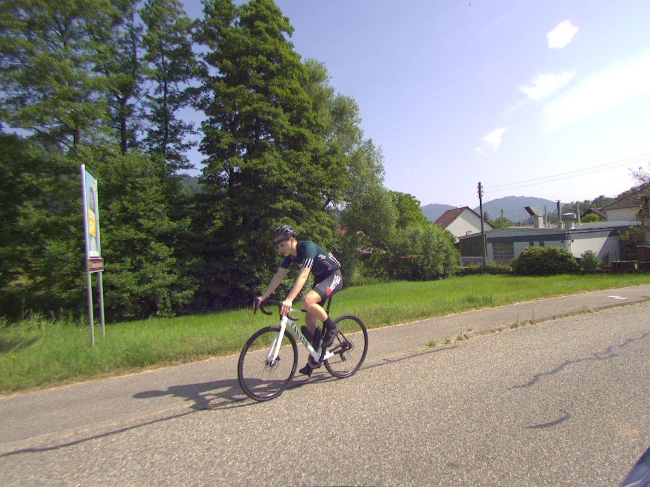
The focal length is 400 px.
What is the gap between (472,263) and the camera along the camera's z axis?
155 ft

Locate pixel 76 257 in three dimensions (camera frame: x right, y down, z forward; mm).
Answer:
(-12435, 643, 20970)

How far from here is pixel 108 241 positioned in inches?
821

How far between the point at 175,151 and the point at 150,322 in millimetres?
12138

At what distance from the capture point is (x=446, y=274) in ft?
146

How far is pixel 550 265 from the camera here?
1442 inches

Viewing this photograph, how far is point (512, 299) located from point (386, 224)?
25.9 metres

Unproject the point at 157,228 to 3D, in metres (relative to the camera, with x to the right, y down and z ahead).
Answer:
(-9.19, -0.83, 22.78)

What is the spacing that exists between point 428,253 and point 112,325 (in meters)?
31.5

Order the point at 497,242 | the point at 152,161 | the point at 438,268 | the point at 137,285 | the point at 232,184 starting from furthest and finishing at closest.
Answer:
the point at 497,242, the point at 438,268, the point at 232,184, the point at 152,161, the point at 137,285

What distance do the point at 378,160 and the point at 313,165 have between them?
1653 cm

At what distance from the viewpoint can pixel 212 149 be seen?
27.5 meters

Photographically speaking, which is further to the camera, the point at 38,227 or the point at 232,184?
the point at 232,184

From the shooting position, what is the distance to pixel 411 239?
42920 mm

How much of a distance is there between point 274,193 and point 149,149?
8.80 m

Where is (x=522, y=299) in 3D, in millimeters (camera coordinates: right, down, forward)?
(4906, 1337, 9761)

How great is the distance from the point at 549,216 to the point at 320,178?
119 ft

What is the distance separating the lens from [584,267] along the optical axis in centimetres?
3538

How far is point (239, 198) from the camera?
1030 inches

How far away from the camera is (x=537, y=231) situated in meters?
44.4

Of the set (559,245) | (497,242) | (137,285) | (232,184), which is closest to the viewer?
(137,285)

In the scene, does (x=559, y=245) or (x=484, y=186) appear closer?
(x=559, y=245)

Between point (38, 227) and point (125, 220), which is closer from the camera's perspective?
point (38, 227)
